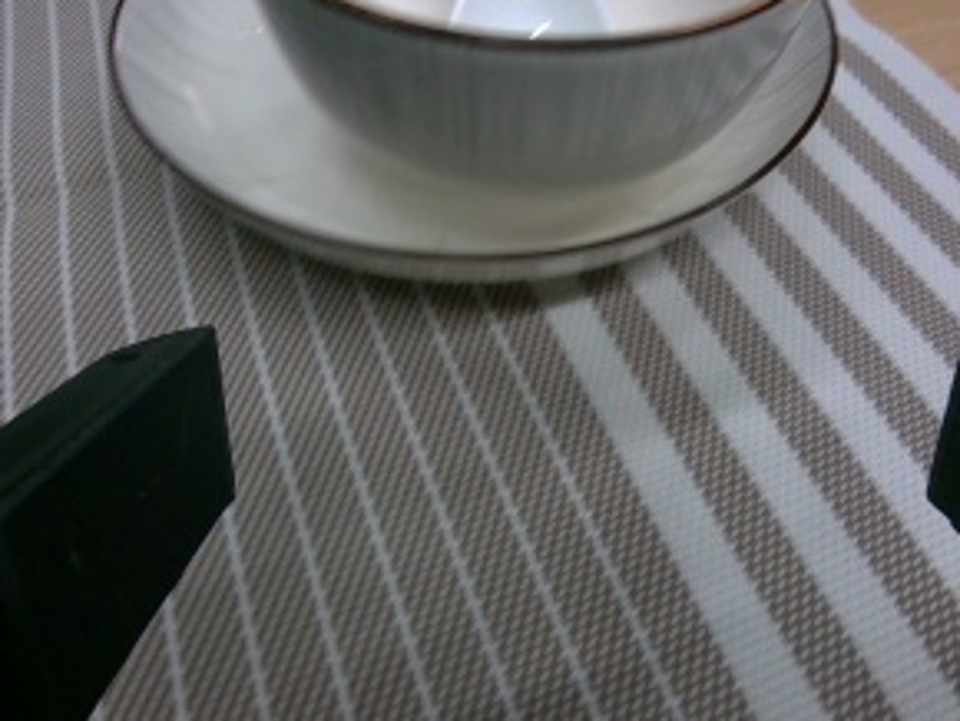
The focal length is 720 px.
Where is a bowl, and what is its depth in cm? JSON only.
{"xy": [531, 61], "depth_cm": 10.7}
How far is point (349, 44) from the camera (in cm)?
11.6
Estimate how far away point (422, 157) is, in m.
0.137
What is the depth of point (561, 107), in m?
0.116
